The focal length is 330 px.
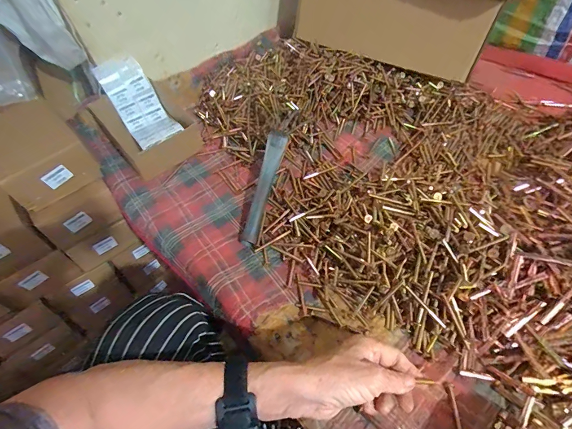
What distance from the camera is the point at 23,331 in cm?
64.8

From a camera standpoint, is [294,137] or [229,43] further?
[229,43]

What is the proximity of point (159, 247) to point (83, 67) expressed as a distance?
0.396m

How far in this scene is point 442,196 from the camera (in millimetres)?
464

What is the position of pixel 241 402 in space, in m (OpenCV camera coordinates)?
(-0.040, 0.169, 0.293)

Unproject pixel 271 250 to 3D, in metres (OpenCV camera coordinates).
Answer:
(-0.022, 0.056, 0.507)

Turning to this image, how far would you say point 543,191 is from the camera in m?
0.521

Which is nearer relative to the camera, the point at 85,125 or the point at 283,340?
the point at 283,340

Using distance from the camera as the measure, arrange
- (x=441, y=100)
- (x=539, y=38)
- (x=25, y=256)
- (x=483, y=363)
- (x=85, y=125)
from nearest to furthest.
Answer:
1. (x=483, y=363)
2. (x=25, y=256)
3. (x=85, y=125)
4. (x=441, y=100)
5. (x=539, y=38)

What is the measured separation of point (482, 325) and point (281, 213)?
1.045ft

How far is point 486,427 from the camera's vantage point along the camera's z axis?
34.9 cm

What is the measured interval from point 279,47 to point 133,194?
1.665 feet

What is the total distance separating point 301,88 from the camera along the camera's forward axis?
2.412 ft

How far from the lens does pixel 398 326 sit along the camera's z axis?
1.392 feet

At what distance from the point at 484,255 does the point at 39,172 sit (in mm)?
658

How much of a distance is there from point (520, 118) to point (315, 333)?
0.606m

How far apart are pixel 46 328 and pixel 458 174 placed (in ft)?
2.852

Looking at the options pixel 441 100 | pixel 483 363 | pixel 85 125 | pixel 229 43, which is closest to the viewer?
pixel 483 363

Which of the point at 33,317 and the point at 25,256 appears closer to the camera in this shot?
the point at 25,256

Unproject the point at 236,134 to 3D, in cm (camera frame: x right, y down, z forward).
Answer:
(-10.1, -16.3, 66.9)

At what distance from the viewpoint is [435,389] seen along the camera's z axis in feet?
1.229

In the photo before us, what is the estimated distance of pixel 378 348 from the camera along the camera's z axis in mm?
337

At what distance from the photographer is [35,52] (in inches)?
20.29
